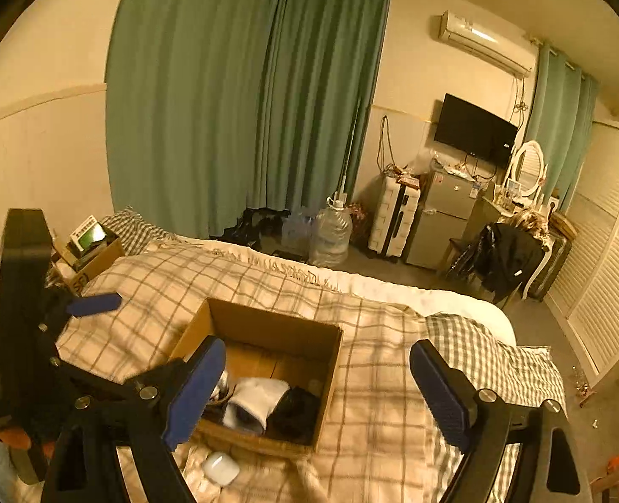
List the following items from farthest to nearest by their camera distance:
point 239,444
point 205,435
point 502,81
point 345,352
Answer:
1. point 502,81
2. point 345,352
3. point 205,435
4. point 239,444

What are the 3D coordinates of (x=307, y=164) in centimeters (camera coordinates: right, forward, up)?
(-2.1, 227.7, 78.5)

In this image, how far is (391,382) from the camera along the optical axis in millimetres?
353

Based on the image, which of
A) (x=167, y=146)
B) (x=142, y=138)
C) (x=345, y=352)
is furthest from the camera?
(x=167, y=146)

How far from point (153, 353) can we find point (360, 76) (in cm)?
229.5

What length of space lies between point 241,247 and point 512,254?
125.7 centimetres

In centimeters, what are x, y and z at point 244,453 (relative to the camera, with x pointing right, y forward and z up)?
(-10.0, 28.9, -29.3)

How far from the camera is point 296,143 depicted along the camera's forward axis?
7.175 feet

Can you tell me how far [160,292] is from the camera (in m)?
0.44

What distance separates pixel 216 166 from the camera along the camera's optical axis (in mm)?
1651

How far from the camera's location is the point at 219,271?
1.848 feet

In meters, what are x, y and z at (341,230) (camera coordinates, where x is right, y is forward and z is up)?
(0.215, 1.751, 0.139)

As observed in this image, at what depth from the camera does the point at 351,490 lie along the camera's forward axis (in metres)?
0.21

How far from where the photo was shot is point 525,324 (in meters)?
1.49

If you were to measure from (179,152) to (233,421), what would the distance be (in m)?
1.35

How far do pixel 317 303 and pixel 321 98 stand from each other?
1.98 metres

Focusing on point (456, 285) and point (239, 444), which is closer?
point (239, 444)

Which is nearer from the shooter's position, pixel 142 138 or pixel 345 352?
pixel 345 352

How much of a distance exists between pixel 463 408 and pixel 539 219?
1.54 m

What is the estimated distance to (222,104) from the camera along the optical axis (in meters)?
1.45

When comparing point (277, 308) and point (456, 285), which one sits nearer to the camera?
point (277, 308)

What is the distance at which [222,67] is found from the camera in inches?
50.11

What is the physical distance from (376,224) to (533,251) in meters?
1.15
